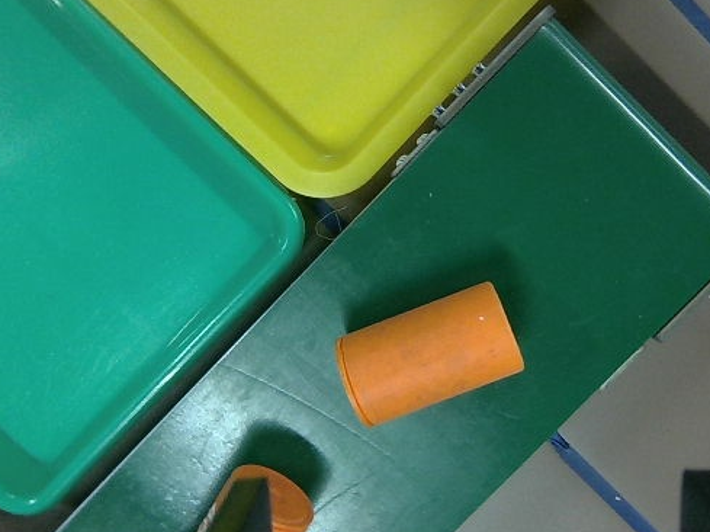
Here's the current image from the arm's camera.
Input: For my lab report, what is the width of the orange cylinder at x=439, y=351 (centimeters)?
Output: I'd estimate 4 cm.
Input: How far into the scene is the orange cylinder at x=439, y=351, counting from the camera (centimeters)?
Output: That's 31 cm.
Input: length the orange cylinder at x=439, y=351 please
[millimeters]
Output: About 82 mm.
